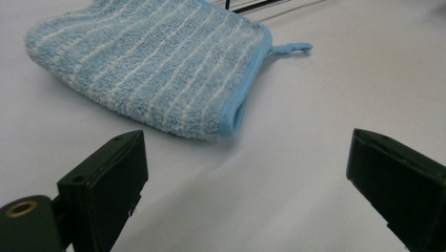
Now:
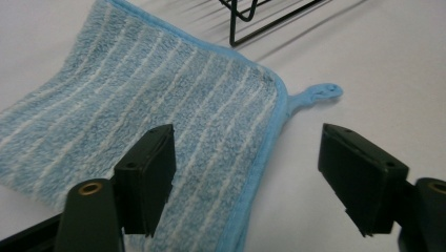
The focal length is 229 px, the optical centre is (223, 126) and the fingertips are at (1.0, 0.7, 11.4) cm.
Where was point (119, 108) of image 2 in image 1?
[141, 31]
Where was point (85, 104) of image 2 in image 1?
[113, 26]
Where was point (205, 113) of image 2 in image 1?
[209, 43]
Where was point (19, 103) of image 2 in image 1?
[61, 16]
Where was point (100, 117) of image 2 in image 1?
[126, 34]
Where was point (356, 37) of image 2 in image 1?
[321, 19]
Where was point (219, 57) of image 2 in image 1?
[219, 11]
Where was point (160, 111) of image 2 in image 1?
[173, 39]
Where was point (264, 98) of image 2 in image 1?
[254, 37]
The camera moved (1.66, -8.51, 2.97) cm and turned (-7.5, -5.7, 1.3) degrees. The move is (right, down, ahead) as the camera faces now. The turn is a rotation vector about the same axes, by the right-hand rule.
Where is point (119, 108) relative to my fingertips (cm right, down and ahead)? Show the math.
Match in image 1: (141, 31)
Lens distortion: small
With the camera's turn undone = (141, 31) rotated by (7.5, 5.7, -1.3) degrees = (159, -1)
Disparity in y = -1 − 108 = -109 px
Pixels from centre = -1 − 126 = -127 px
Depth = (focal length × move down − pixels from centre × move ahead) / disparity = (229 × (-8.51) − (-127) × 2.97) / (-109) = (-1948.79 − (-377.19)) / (-109) = -1571.6 / (-109) = 14.4 cm
Right of the camera = (x − centre x) × depth / focal length = (119 − 223) × 14.4 / 229 = -6.5 cm
Down from the camera = (y − centre y) × depth / focal length = (108 − 126) × 14.4 / 229 = -1.1 cm
Offset = (right, down, depth) − fingertips = (-6.5, -1.1, 14.4) − (1.0, 0.7, 11.4) = (-7.5, -1.8, 3.0) cm
Would the fingertips close on that exact spot? no
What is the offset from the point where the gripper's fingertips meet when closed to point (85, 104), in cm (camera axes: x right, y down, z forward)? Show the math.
Match in image 1: (113, 26)
Lens distortion: small
With the camera's turn undone = (113, 26) rotated by (7.5, 5.7, -1.3) degrees = (131, -4)
Disparity in y = -4 − 104 = -108 px
Pixels from centre = -4 − 126 = -130 px
Depth = (focal length × move down − pixels from centre × move ahead) / disparity = (229 × (-8.51) − (-130) × 2.97) / (-108) = (-1948.79 − (-386.1)) / (-108) = -1562.69 / (-108) = 14.5 cm
Right of the camera = (x − centre x) × depth / focal length = (85 − 223) × 14.5 / 229 = -8.7 cm
Down from the camera = (y − centre y) × depth / focal length = (104 − 126) × 14.5 / 229 = -1.4 cm
Offset = (right, down, depth) − fingertips = (-8.7, -1.4, 14.5) − (1.0, 0.7, 11.4) = (-9.7, -2.1, 3.1) cm
Would the fingertips close on that exact spot? no
